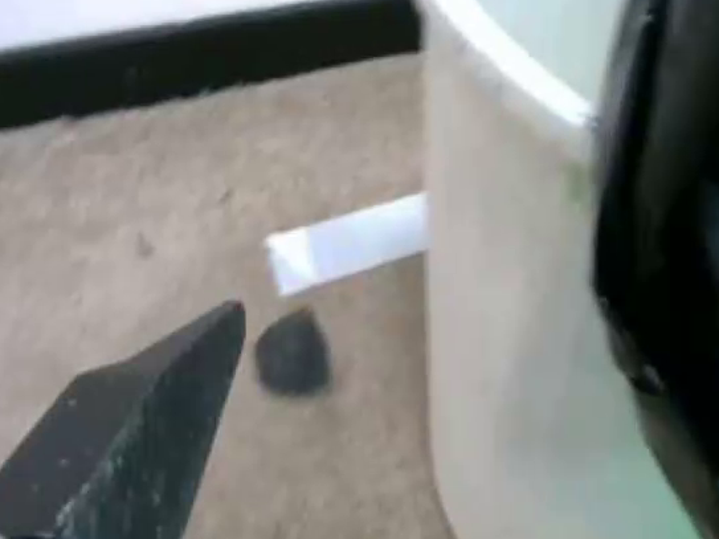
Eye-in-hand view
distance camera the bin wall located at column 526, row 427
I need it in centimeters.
27.0 cm.
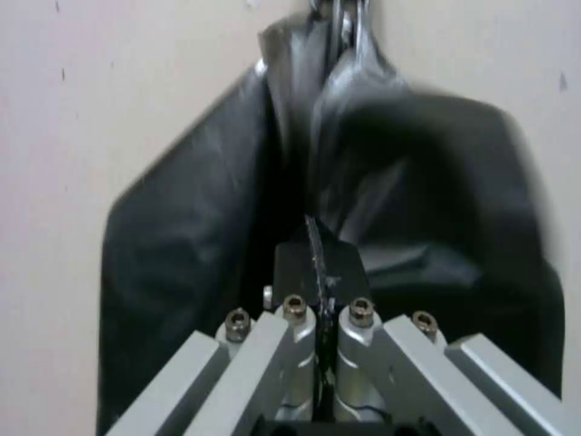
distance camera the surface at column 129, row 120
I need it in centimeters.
23.9 cm.
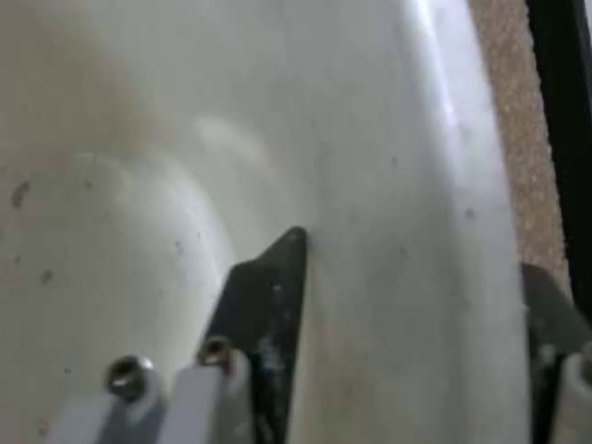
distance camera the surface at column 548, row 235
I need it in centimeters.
36.2 cm.
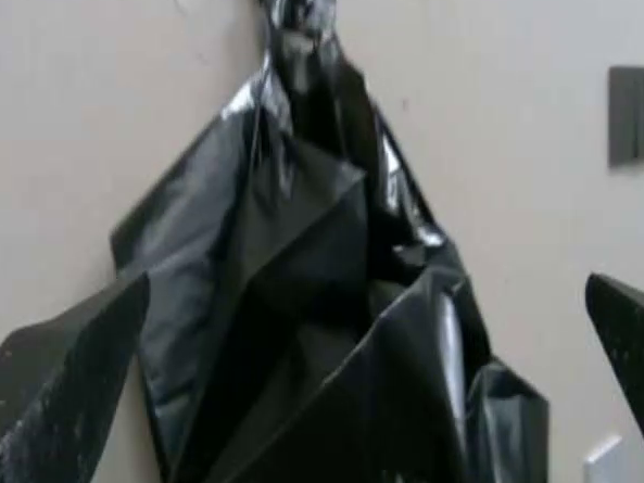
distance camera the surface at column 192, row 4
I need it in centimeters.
35.4 cm.
